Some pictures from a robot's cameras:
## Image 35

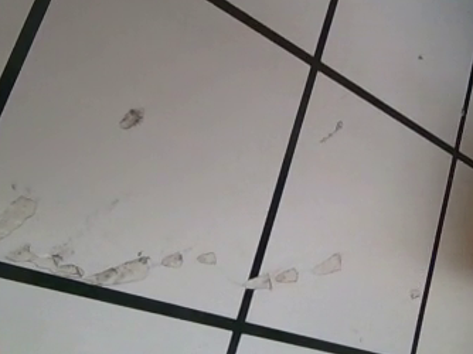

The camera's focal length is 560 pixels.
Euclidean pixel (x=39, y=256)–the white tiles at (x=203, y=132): 63 millimeters.
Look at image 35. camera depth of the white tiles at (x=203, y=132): 185 millimeters.
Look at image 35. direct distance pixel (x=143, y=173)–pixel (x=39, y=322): 50 millimeters.
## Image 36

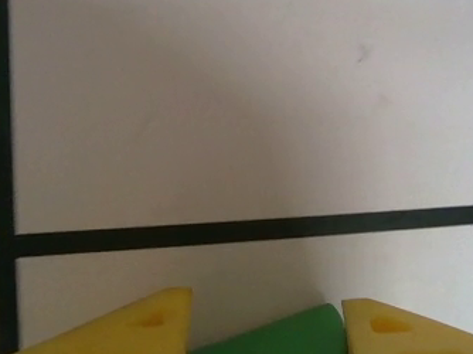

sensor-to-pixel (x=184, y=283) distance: 103 millimeters.
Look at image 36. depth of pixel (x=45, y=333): 99 millimeters.
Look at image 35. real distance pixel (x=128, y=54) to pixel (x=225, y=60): 36 millimeters.
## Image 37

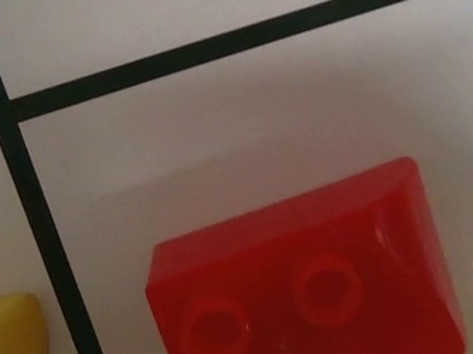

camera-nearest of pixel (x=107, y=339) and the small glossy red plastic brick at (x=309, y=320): The small glossy red plastic brick at (x=309, y=320).
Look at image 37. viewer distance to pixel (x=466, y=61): 96 millimeters.
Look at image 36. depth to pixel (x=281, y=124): 102 millimeters.
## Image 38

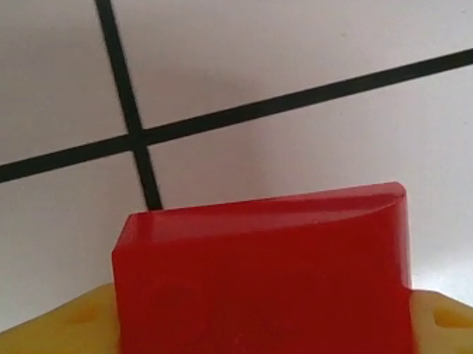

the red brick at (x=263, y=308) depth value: 43 millimeters.
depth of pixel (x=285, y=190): 137 millimeters.
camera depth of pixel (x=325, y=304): 43 millimeters.
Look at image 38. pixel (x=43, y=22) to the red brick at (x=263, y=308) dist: 107 millimeters.
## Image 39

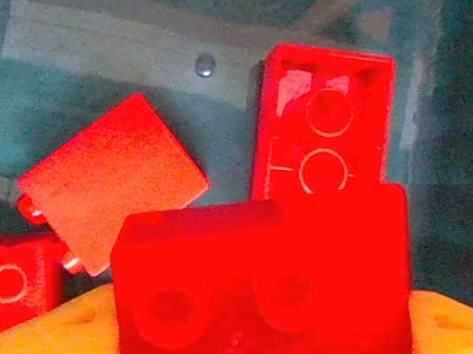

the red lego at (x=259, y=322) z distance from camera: 77 millimeters.
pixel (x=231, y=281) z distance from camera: 76 millimeters.
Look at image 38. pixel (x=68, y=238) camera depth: 133 millimeters.
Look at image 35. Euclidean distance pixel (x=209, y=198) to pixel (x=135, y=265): 32 millimeters.
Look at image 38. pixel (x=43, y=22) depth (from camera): 127 millimeters.
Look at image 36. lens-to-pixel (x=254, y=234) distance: 104 millimeters.
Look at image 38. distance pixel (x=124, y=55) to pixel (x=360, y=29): 58 millimeters.
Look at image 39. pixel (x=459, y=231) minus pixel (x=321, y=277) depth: 74 millimeters.
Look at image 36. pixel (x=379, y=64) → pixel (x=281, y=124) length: 22 millimeters.
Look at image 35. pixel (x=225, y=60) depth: 189 millimeters.
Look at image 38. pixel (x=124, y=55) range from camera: 130 millimeters.
